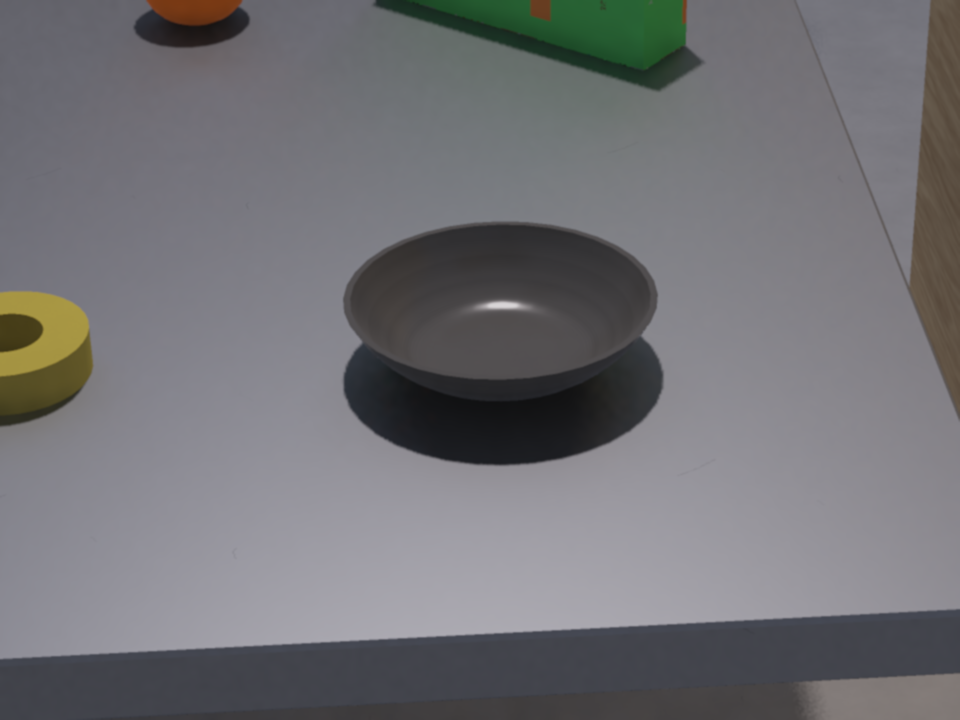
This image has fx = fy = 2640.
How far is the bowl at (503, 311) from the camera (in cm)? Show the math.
Actual size: about 12.9 cm
Opposite edges: (344, 311), (655, 311)
Apparent size = 655 - 344 = 311 px
Depth = focal length * actual size / apparent size = 2640 * 12.9 / 311 = 109.5 cm
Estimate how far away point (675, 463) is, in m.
1.053
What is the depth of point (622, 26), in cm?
135.9
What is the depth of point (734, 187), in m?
1.253
